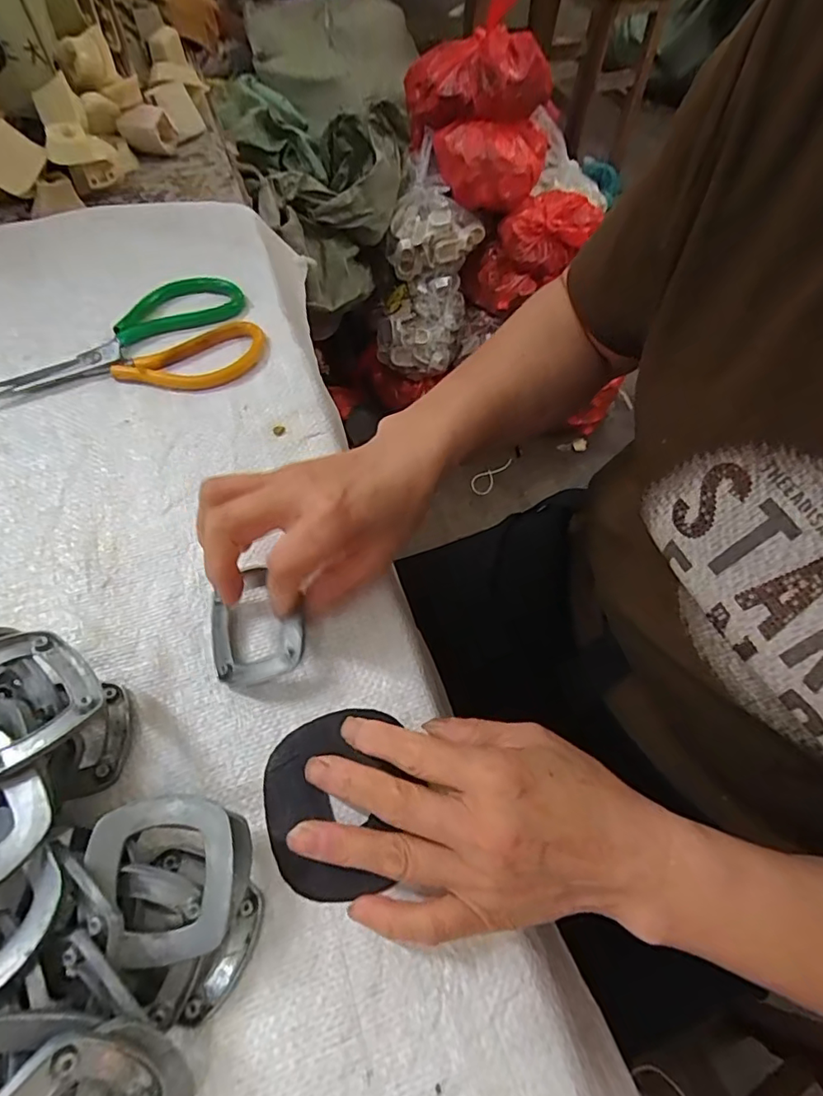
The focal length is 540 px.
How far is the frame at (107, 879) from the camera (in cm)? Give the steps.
Endpoints: (159, 798), (159, 968)
Real span ≈ 6.9 cm
Span in the image = 968 - 798 = 170 px
Distance = focal length × real span / span in the image = 540 × 6.9 / 170 = 21.9 cm
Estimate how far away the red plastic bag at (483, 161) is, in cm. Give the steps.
Endpoints: (433, 147), (547, 147)
Real span ≈ 22.7 cm
Span in the image = 547 - 433 = 114 px
Distance = focal length × real span / span in the image = 540 × 22.7 / 114 = 107.5 cm
